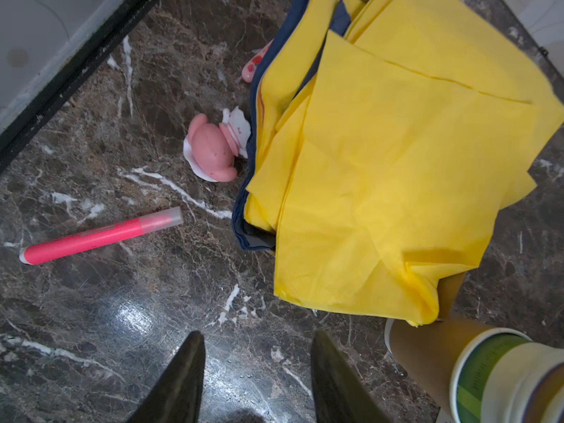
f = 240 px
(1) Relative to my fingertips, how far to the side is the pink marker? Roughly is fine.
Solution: With respect to the gripper tips, the lateral displacement of the pink marker is 14cm to the left.
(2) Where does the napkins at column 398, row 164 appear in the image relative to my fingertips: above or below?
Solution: In the image, the napkins at column 398, row 164 is above the fingertips.
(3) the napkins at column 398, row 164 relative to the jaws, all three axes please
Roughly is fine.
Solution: To land the fingertips on the napkins, translate the gripper 12cm to the right, 3cm up and 14cm forward.
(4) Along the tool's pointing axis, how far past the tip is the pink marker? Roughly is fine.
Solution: The fingertips would come level with the pink marker after a forward move of 11cm.
